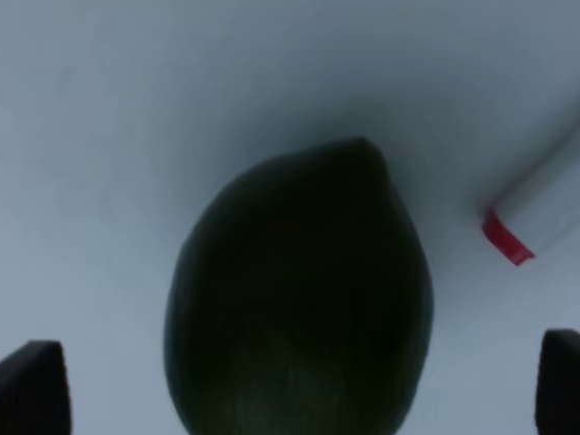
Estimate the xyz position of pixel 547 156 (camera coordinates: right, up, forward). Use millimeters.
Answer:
(68, 16, 166)

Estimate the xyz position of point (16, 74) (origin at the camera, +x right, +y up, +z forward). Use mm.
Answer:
(-73, 38, 167)

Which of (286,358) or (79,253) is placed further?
(79,253)

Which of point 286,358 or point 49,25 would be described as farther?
point 49,25

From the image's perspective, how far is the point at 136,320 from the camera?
189mm

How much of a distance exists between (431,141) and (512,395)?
8.3cm

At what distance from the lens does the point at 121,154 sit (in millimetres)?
172

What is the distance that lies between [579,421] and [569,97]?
3.47 inches

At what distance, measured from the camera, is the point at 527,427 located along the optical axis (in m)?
0.194

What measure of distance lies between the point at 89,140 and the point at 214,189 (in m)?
0.037

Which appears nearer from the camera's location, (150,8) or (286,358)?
(286,358)

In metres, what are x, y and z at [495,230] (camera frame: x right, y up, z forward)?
(0.056, -0.004, 0.172)

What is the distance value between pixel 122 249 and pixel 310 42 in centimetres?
8.0

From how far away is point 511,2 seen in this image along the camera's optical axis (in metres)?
0.154

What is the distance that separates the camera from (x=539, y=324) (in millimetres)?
181

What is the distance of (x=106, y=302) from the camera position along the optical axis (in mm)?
187

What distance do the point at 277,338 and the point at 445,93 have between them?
0.268ft

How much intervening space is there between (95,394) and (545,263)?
142 millimetres

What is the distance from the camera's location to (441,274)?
17.7 cm

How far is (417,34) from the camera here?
158mm

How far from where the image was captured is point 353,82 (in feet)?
0.534
